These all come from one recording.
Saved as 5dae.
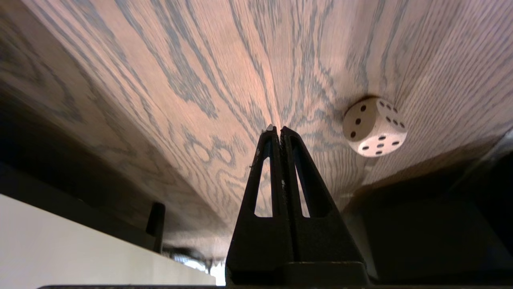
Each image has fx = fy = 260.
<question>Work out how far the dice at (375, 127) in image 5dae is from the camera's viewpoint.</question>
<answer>I'd say 26 cm.</answer>
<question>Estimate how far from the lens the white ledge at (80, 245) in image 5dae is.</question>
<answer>Maybe 25 cm.</answer>
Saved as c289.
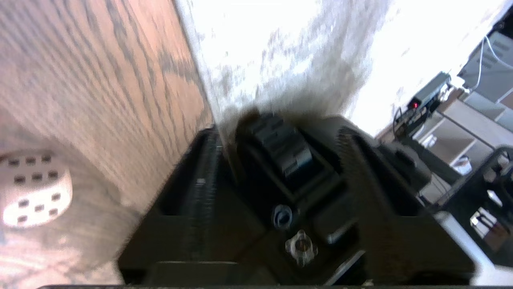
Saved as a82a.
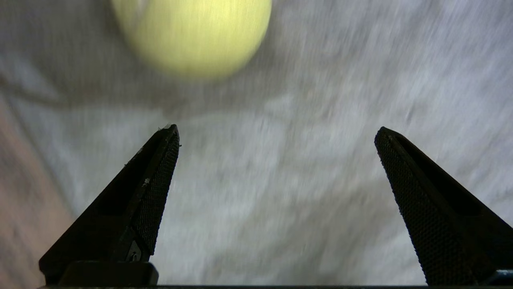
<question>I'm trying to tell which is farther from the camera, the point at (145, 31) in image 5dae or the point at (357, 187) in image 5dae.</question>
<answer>The point at (357, 187) in image 5dae, by depth.</answer>
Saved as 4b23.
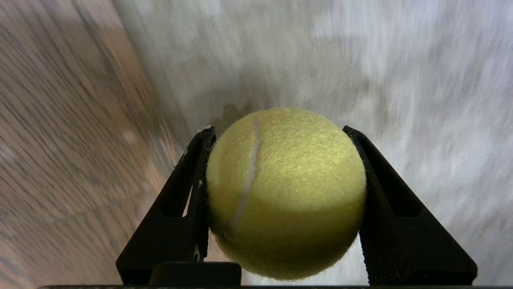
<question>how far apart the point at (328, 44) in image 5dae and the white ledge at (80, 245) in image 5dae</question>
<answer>About 30 cm.</answer>
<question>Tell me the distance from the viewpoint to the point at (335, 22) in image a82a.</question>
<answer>Close to 22 cm.</answer>
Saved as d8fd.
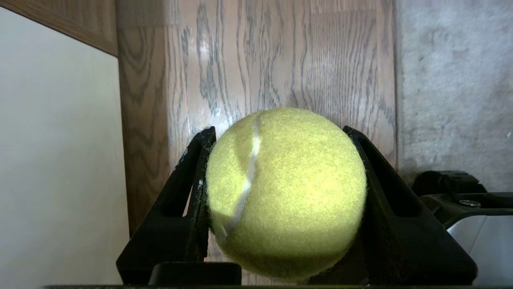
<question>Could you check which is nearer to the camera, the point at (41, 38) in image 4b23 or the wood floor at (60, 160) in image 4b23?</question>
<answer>The point at (41, 38) in image 4b23, I think.</answer>
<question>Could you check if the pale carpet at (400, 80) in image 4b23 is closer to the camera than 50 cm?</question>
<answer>yep</answer>
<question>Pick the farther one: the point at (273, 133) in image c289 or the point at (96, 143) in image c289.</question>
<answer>The point at (273, 133) in image c289 is further away.</answer>
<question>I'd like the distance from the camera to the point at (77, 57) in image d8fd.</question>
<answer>Maybe 32 cm.</answer>
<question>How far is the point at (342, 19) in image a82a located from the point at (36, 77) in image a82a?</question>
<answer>Best guess: 21 cm.</answer>
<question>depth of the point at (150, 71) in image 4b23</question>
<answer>Approximately 18 cm.</answer>
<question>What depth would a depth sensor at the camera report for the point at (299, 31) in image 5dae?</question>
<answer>It's about 21 cm away.</answer>
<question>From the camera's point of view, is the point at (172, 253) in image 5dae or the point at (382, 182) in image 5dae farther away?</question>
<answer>The point at (172, 253) in image 5dae is the farther one.</answer>
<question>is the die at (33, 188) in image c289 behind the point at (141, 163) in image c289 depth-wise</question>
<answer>nope</answer>
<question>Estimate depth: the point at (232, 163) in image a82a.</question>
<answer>Looks like 26 cm.</answer>
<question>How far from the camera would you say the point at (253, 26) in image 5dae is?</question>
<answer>Approximately 21 cm.</answer>
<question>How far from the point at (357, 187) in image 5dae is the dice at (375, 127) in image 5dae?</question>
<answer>About 26 cm.</answer>
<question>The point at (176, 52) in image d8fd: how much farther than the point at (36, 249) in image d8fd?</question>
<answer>27 cm farther.</answer>
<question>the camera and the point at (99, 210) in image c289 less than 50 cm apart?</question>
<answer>yep</answer>
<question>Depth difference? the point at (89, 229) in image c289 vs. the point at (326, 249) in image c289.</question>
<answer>It's 8 cm deeper.</answer>
